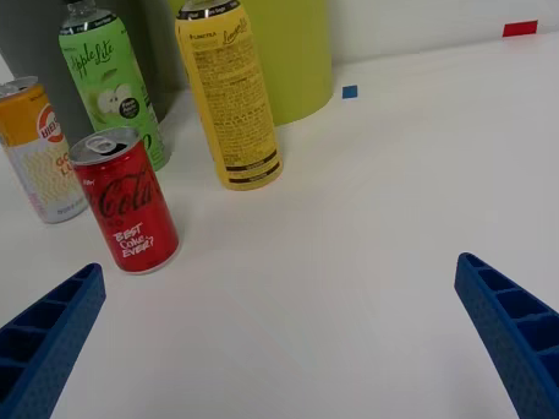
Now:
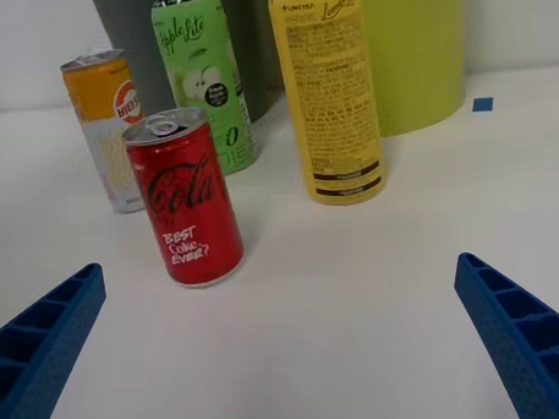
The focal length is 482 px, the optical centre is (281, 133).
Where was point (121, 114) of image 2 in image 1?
[45, 135]
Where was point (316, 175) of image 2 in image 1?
[228, 168]
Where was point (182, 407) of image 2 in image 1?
[160, 359]
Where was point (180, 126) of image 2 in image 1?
[118, 144]
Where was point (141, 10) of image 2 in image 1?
[43, 35]
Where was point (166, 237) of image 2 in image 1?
[117, 235]
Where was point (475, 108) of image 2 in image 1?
[344, 95]
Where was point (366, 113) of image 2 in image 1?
[263, 114]
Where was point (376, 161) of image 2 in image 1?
[274, 150]
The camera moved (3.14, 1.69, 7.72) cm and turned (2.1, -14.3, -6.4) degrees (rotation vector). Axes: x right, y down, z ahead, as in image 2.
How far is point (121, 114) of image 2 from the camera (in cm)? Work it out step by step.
In image 1: (45, 135)
Lens distortion: small
Without the rotation = (45, 135) rotated by (-2.1, 14.3, 6.4) degrees = (180, 134)
Disparity in x = 180 − 121 = 59 px
Pixels from centre = 180 − 281 = -101 px
Depth = (focal length × move right − pixels from centre × move ahead) ÷ disparity = (482 × 3.14 − (-101) × 7.72) ÷ 59 = (1513.48 − (-779.72)) ÷ 59 = 2293.2 ÷ 59 = 38.9 cm
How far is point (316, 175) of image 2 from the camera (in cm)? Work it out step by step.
In image 1: (228, 168)
Lens distortion: small
Without the rotation = (228, 168) rotated by (-2.1, 14.3, 6.4) degrees = (344, 187)
Disparity in x = 344 − 316 = 28 px
Pixels from centre = 344 − 281 = 63 px
Depth = (focal length × move right − pixels from centre × move ahead) ÷ disparity = (482 × 3.14 − 63 × 7.72) ÷ 28 = (1513.48 − 486.36) ÷ 28 = 1027.12 ÷ 28 = 36.7 cm
